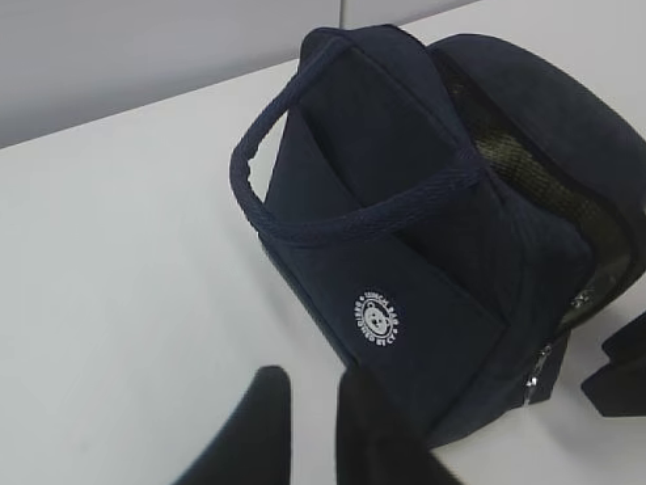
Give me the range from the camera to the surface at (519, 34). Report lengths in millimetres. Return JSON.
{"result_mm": 718}
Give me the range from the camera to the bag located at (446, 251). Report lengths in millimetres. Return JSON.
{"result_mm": 308}
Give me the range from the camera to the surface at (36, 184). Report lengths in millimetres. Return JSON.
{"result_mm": 546}
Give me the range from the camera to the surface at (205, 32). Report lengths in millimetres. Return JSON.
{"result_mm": 634}
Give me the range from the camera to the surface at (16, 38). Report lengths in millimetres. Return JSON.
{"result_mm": 535}
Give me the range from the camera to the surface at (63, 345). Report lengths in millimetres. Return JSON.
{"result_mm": 448}
